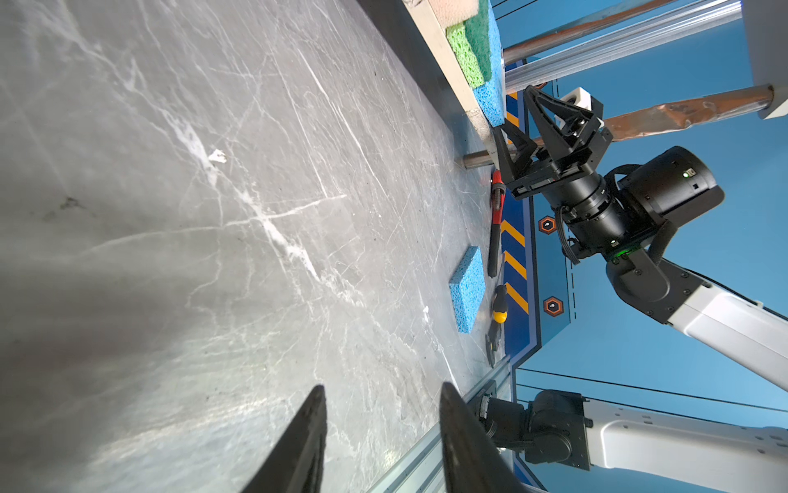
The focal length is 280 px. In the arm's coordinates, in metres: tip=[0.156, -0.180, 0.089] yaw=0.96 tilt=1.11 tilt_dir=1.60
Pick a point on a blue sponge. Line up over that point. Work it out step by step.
Blue sponge: at (466, 284)
Going straight down, the gripper lands at: (253, 362)
Error right in the picture ≈ 0.296 m
Error up in the picture ≈ 0.023 m
Picture right, in the arm's axes = (cos(yaw), sin(yaw)) = (cos(0.96), sin(0.96)) = (0.574, 0.819)
Picture up, in the arm's axes = (-sin(yaw), cos(yaw)) = (-0.819, 0.574)
Move = error right · picture right + error up · picture up = 0.296 · (0.574, 0.819) + 0.023 · (-0.819, 0.574) = (0.151, 0.256) m
Goal = tip + move = (0.156, -0.180) + (0.151, 0.256) = (0.307, 0.076) m
Length of the move = √(0.151² + 0.256²) = 0.297 m
Lined up before the move (within 0.02 m)? 0.297 ≥ 0.02, so no
